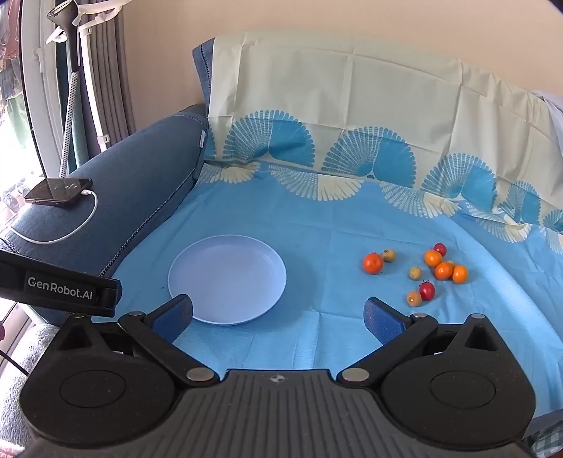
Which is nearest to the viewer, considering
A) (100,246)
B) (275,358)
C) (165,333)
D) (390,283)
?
(165,333)

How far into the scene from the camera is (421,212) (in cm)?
62.1

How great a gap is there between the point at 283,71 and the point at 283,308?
1.954 feet

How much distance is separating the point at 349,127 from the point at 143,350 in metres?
0.712

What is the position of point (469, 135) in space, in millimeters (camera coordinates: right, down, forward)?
(547, -291, 571)

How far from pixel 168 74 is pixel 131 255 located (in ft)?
2.579

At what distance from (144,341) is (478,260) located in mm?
646

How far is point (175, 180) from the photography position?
2.004ft

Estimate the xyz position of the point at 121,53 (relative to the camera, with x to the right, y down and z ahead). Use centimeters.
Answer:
(-64.9, -75.9, 74.4)

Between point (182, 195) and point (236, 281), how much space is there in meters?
0.328

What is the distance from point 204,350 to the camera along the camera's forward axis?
0.343 metres

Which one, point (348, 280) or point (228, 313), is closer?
point (228, 313)

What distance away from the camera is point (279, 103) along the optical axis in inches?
25.71

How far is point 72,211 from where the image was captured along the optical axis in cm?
33.7

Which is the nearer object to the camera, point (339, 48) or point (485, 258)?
point (485, 258)

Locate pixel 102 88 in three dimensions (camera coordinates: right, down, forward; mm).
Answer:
(-676, -569, 719)

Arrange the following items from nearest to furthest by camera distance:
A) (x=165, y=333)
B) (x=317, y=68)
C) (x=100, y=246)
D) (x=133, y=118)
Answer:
(x=165, y=333) < (x=100, y=246) < (x=317, y=68) < (x=133, y=118)

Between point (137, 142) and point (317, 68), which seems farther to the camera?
point (317, 68)

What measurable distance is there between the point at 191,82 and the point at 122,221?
0.683 m

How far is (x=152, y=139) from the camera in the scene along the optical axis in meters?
0.569

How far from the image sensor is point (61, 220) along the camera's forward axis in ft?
1.045

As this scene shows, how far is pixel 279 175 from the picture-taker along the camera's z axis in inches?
28.05

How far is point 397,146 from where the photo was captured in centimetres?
65.1
